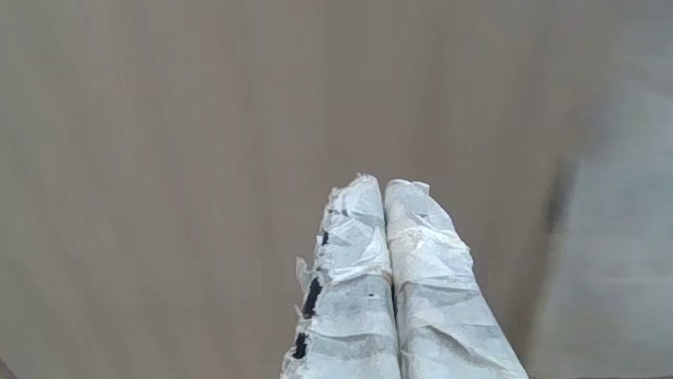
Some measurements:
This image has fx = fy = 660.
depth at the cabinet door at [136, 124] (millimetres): 334
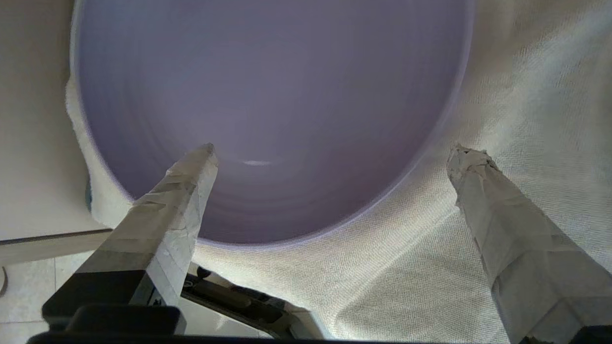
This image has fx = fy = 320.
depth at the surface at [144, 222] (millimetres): 84
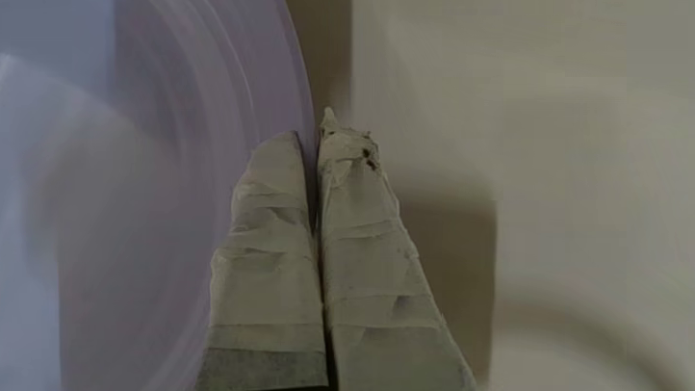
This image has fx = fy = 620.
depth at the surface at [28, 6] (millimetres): 171
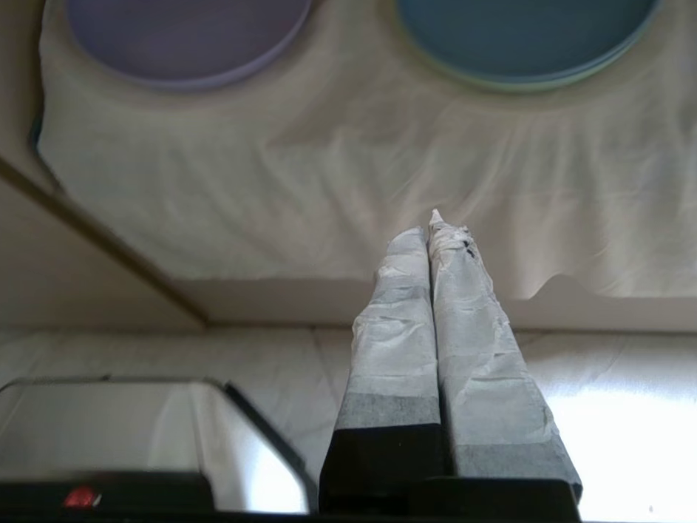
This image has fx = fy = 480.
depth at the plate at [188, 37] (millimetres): 404
